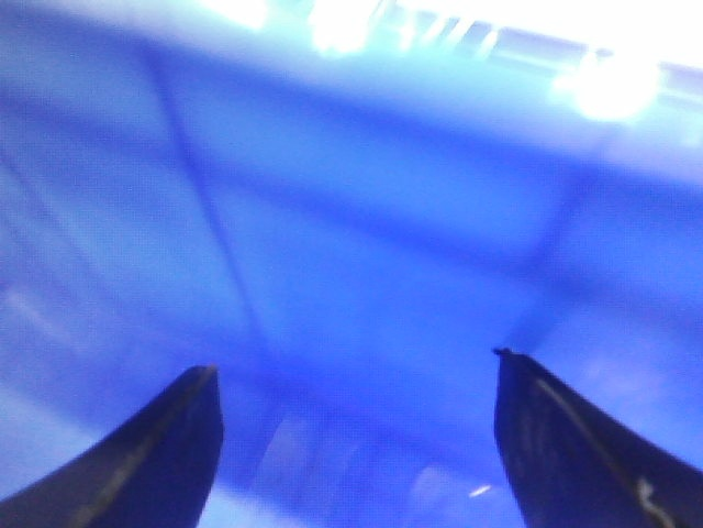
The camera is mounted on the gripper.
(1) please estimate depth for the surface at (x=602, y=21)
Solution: About 0.083 meters.
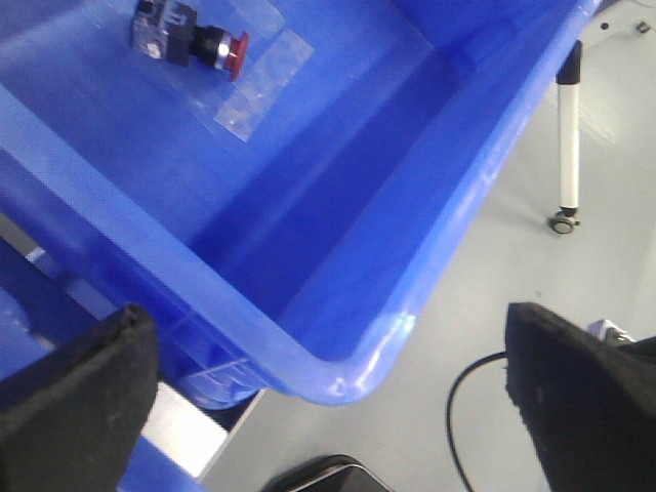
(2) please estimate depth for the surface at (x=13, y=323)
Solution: About 0.148 meters.
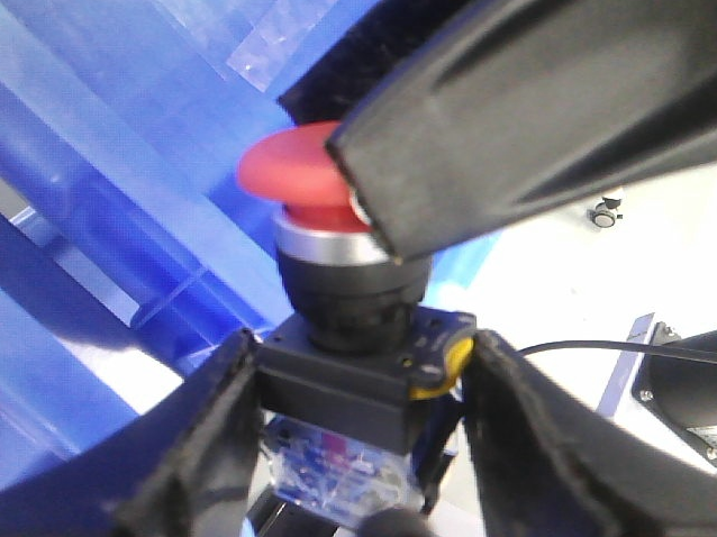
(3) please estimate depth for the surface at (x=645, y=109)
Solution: About 0.088 meters.
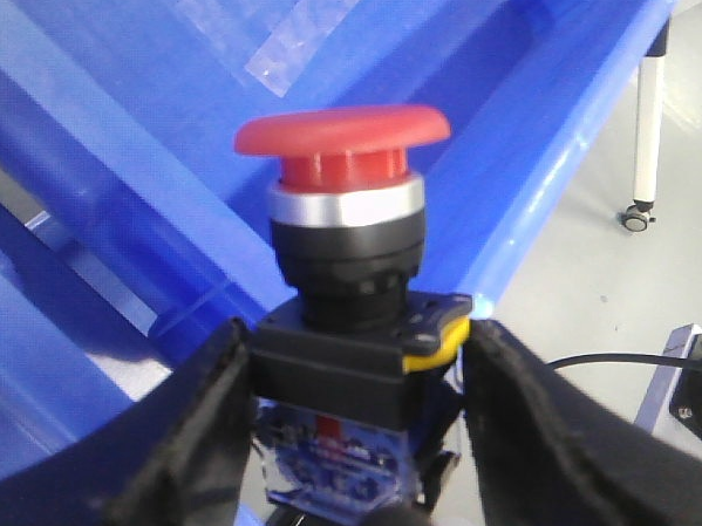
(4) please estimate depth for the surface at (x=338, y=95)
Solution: About 0.377 meters.
